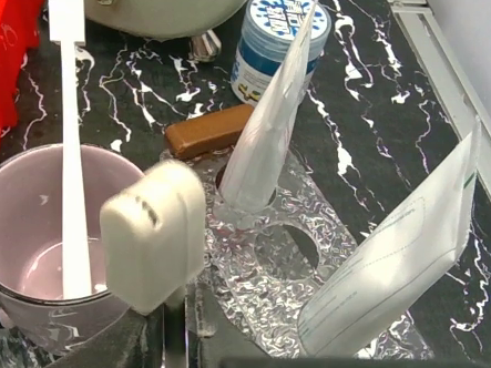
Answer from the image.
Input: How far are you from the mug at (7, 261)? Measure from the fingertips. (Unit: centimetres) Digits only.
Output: 13.0
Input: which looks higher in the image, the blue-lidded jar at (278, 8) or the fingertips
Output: the blue-lidded jar at (278, 8)
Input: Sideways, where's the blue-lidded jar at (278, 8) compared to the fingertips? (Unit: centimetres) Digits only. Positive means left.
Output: -7.0
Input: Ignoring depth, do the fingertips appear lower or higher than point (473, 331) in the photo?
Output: higher
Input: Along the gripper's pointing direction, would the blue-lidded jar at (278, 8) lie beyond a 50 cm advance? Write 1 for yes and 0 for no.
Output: 0
